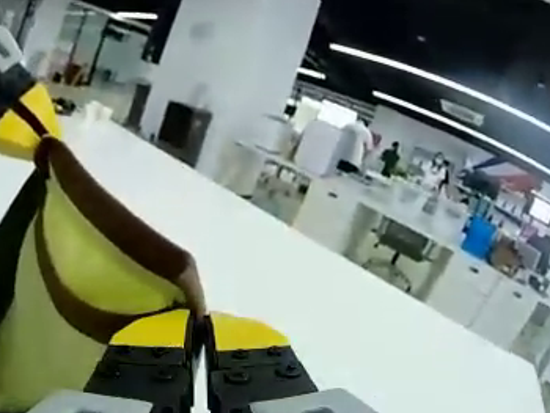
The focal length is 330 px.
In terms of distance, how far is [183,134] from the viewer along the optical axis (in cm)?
269.3

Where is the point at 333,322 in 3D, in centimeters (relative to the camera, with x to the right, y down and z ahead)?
(12.8, 23.7, 64.9)

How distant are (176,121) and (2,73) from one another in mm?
2718

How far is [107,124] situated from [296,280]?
4.039 ft

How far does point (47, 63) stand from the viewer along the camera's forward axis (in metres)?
4.68

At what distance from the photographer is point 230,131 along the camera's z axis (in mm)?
2947

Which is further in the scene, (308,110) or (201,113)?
(308,110)

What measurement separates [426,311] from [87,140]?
4.249ft

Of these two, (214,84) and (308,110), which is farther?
(308,110)

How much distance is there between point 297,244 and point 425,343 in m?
0.47

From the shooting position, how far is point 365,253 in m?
3.08

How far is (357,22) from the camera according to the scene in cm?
371.9

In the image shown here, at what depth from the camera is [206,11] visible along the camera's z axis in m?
2.77

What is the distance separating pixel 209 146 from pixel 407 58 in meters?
3.31

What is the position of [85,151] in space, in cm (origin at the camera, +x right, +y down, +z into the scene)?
(-63.3, -17.9, 98.1)

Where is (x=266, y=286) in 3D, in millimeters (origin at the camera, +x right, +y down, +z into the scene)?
(-14, 167, 685)

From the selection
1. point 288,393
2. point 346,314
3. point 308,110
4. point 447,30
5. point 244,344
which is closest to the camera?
point 288,393

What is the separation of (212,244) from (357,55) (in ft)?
15.94

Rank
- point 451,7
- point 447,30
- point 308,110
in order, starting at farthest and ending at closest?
point 308,110 > point 447,30 > point 451,7

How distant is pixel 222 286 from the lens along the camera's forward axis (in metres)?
0.62

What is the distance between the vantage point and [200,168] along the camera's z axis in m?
2.97

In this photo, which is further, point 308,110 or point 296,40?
point 308,110

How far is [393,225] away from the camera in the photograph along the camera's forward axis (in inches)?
120.96
